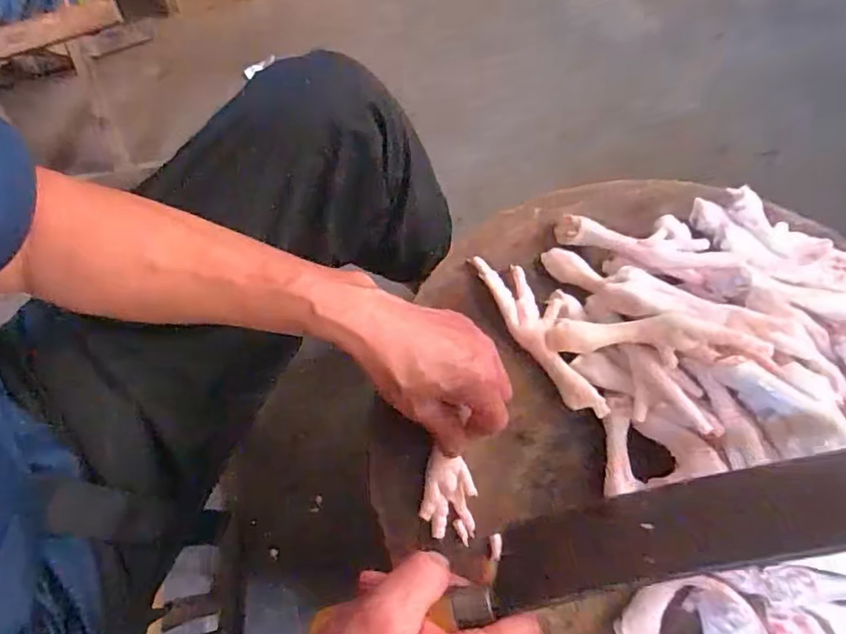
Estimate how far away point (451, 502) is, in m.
0.397
